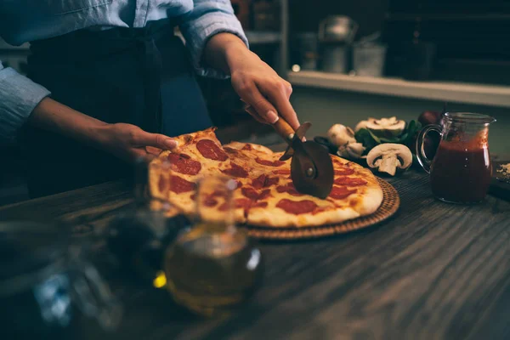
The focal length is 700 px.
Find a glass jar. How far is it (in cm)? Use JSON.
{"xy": [212, 255], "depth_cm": 61.9}
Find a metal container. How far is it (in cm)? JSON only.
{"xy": [337, 42], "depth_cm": 202.3}
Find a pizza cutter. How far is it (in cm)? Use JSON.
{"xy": [306, 161], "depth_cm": 84.6}
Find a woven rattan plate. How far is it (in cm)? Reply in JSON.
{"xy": [337, 229], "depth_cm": 77.8}
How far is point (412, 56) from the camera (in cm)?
185.1
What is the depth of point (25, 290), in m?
0.571
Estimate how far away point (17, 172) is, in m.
1.488
